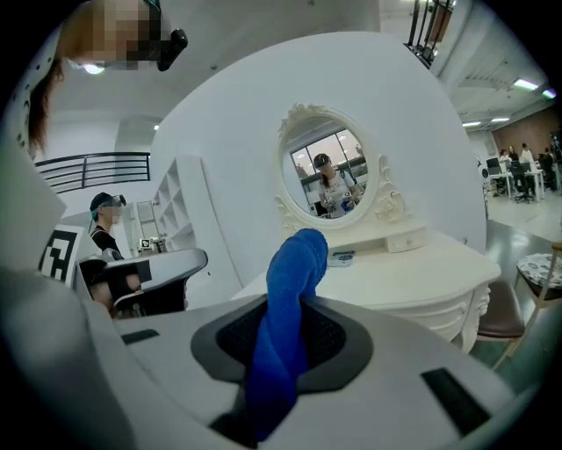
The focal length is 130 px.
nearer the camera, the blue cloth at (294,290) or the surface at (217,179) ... The blue cloth at (294,290).
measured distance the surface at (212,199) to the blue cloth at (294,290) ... 125.0 centimetres.
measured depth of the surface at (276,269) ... 9.5 centimetres.
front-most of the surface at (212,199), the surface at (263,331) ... The surface at (263,331).
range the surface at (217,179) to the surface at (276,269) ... 117.1 centimetres.
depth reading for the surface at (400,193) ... 47.8 centimetres.
